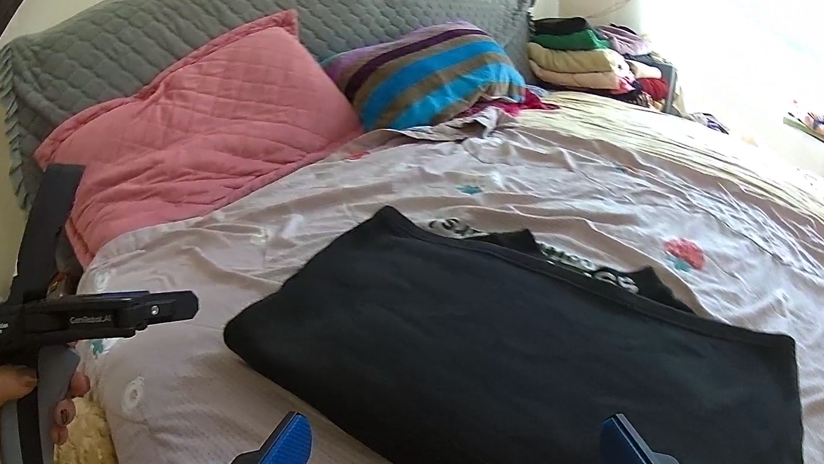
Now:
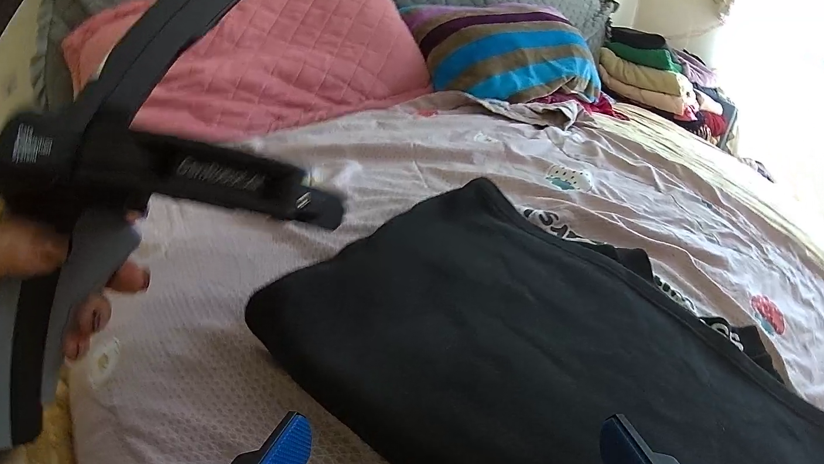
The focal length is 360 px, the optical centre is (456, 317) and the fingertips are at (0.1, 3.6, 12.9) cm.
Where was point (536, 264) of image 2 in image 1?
[426, 264]
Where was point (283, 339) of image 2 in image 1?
[262, 358]
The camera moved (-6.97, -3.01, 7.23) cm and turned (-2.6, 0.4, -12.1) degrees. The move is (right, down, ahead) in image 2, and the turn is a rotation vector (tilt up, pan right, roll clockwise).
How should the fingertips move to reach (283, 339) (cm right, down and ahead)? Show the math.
Match in image 1: (262, 358)
Lens distortion: too large to triangulate
Depth ≈ 15.3 cm
Right of the camera ≈ -8.0 cm
Down from the camera ≈ 1.0 cm
Offset = (right, down, depth) - fingertips = (-8.0, 1.0, 15.3) - (0.1, 3.6, 12.9) = (-8.1, -2.6, 2.4) cm
Would closing now pinch that exact spot? no
